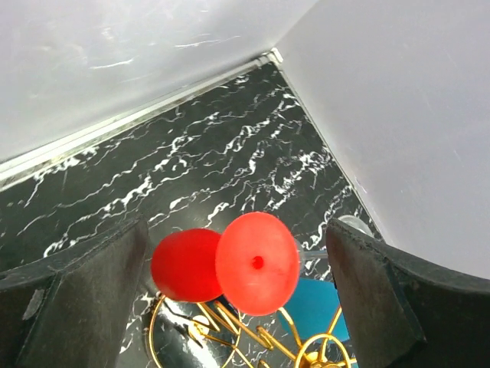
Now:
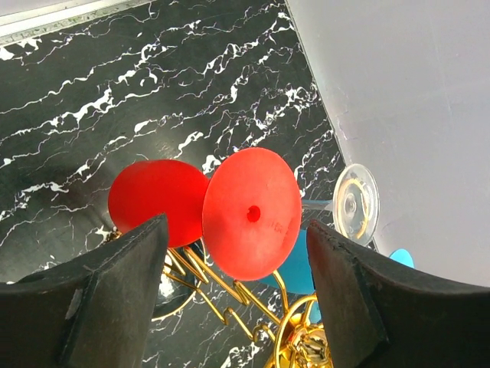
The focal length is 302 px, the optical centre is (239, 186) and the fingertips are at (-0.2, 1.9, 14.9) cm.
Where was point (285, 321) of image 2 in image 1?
[300, 355]
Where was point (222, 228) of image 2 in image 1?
[232, 275]
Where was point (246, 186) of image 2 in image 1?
[250, 240]
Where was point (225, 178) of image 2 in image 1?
[232, 235]
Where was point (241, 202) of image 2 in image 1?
[246, 254]
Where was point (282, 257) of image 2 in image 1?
[286, 296]
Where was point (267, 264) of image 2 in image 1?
[273, 301]
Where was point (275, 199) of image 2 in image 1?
[275, 249]
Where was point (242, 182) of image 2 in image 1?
[246, 238]
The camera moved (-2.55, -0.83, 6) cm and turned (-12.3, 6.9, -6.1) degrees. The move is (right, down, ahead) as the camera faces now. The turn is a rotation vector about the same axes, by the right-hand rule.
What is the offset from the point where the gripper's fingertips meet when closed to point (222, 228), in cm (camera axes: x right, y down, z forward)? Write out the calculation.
Match in image 1: (232, 275)
Lens distortion: small
With the camera's turn undone = (232, 275) rotated by (12.3, -6.9, 6.1) degrees = (190, 205)
Disparity in x = 190 − 222 = -32 px
Pixels from centre = 190 − 239 = -49 px
Depth = (focal length × move right − pixels from centre × move ahead) / disparity = (302 × (-2.55) − (-49) × 6) / (-32) = (-770.1 − (-294)) / (-32) = -476.1 / (-32) = 14.9 cm
Right of the camera = (x − centre x) × depth / focal length = (222 − 239) × 14.9 / 302 = -0.8 cm
Down from the camera = (y − centre y) × depth / focal length = (228 − 186) × 14.9 / 302 = 2.1 cm
From the fingertips = (right, down, depth) − fingertips = (-0.8, 2.1, 14.9) − (-0.2, 1.9, 14.9) = (-0.6, 0.2, 0.0) cm
Between the fingers? yes
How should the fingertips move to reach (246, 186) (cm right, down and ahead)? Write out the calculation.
Match in image 1: (250, 240)
Lens distortion: small
With the camera's turn undone = (250, 240) rotated by (12.3, -6.9, 6.1) degrees = (211, 174)
Disparity in x = 211 − 246 = -35 px
Pixels from centre = 211 − 239 = -28 px
Depth = (focal length × move right − pixels from centre × move ahead) / disparity = (302 × (-2.55) − (-28) × 6) / (-35) = (-770.1 − (-168)) / (-35) = -602.1 / (-35) = 17.2 cm
Right of the camera = (x − centre x) × depth / focal length = (246 − 239) × 17.2 / 302 = 0.4 cm
Down from the camera = (y − centre y) × depth / focal length = (186 − 186) × 17.2 / 302 = 0.0 cm
From the fingertips = (right, down, depth) − fingertips = (0.4, 0.0, 17.2) − (-0.2, 1.9, 14.9) = (0.6, -1.9, 2.3) cm
Between the fingers? no
